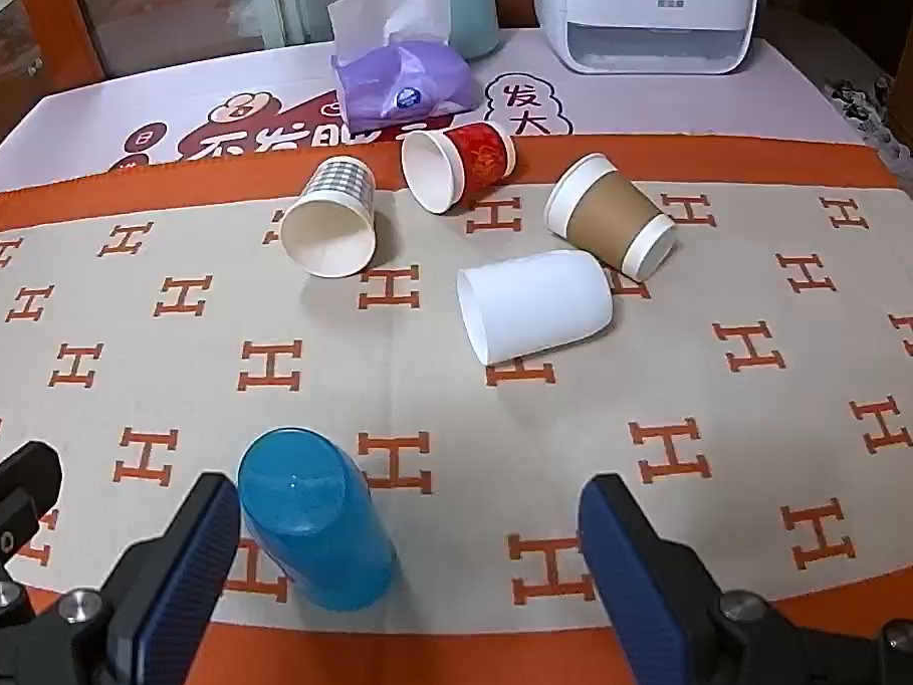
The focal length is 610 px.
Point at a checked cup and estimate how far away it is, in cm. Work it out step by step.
Location: (330, 226)
Edges: (282, 216), (375, 216)
Apparent size = 375 − 282 = 93 px
True size ≈ 7.0 cm
Distance from the camera = focal length × true size ÷ apparent size = 610 × 7.0 ÷ 93 = 45.9 cm
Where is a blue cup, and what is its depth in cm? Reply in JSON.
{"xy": [319, 517], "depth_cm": 25.1}
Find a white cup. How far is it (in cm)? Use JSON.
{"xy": [531, 305], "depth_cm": 38.3}
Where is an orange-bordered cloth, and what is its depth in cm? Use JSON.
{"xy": [507, 414], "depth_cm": 39.0}
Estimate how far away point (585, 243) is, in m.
0.450
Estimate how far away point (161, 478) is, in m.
0.381
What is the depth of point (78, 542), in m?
0.352
